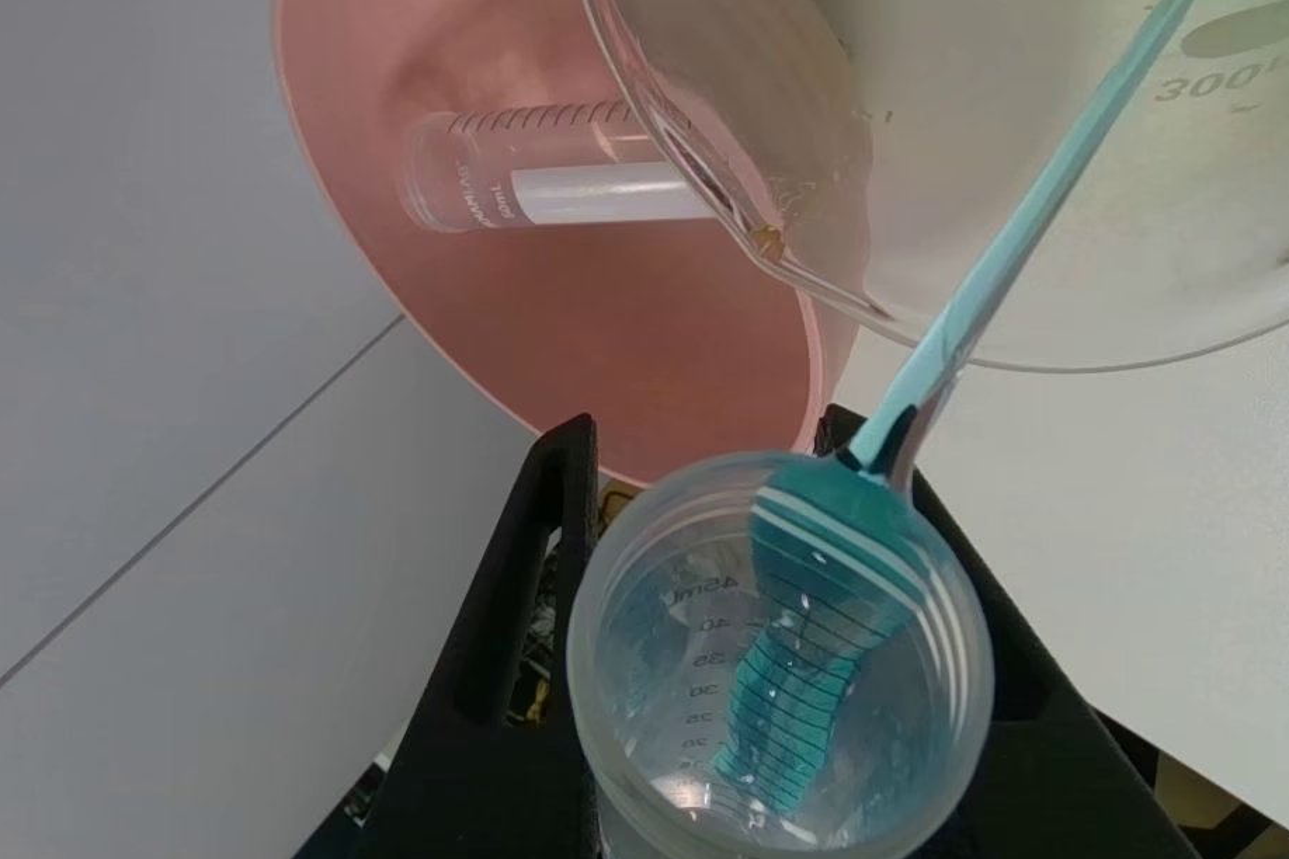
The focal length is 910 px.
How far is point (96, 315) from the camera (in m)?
0.28
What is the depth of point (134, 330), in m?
0.30
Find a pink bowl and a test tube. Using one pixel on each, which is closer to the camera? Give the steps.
Pink bowl: at (619, 322), depth ~ 27.2 cm
Test tube: at (544, 163), depth ~ 21.7 cm
Depths: 21.7 < 27.2
Closer to the camera: test tube
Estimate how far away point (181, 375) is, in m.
0.33
